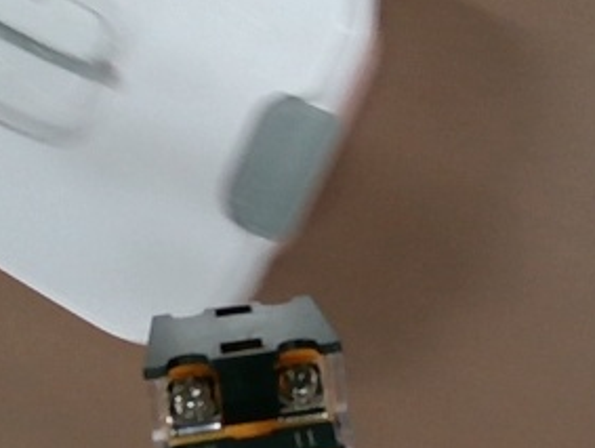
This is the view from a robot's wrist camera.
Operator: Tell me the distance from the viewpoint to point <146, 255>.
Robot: 408 millimetres, roughly.
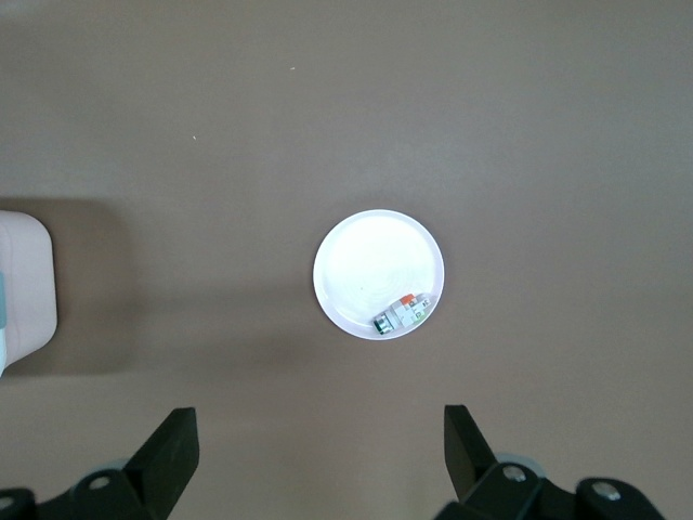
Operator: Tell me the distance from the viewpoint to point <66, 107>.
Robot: 580 millimetres, roughly.
